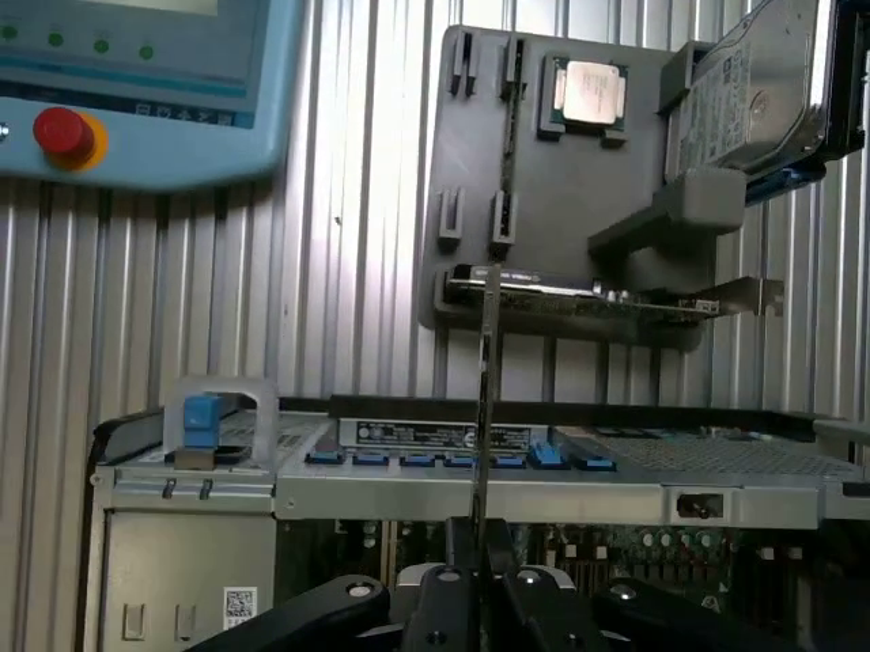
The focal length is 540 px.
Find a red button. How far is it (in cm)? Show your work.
Pixel: (61, 132)
Endpoints: (46, 152), (81, 118)
Size in pixels = sqrt((81 - 46)^2 + (152 - 118)^2) = 49 px
Real size: about 2.9 cm
Distance from the camera = focal length * real size / size in pixels = 540 * 2.9 / 49 = 32.0 cm
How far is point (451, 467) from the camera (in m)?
0.26
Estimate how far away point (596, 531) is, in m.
0.36
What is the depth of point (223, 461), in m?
0.22
